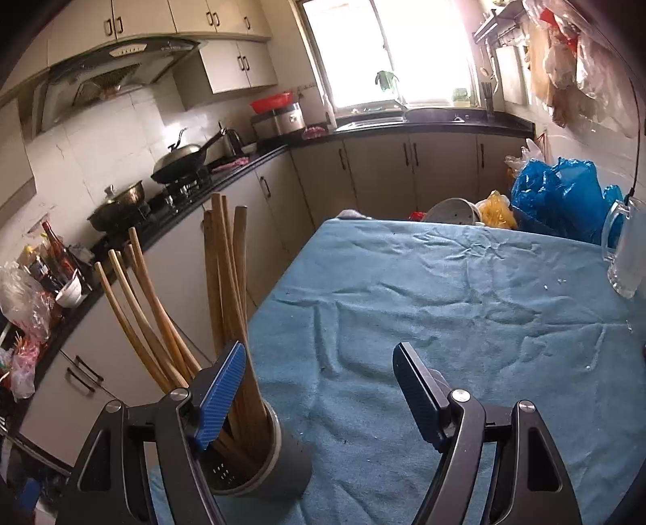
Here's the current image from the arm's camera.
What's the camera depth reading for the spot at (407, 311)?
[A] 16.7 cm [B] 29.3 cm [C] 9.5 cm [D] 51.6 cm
[B] 29.3 cm
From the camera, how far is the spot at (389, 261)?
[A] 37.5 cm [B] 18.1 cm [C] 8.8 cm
[A] 37.5 cm
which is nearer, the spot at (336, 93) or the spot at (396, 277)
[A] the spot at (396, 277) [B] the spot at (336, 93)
[A] the spot at (396, 277)
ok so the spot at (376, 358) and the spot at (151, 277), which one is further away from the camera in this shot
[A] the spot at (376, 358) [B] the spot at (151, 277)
[B] the spot at (151, 277)
